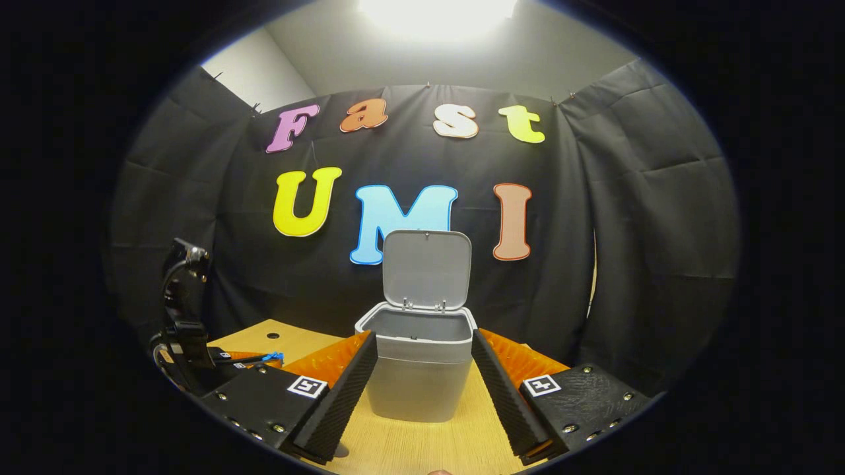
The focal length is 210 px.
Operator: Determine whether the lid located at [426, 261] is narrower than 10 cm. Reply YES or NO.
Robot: NO.
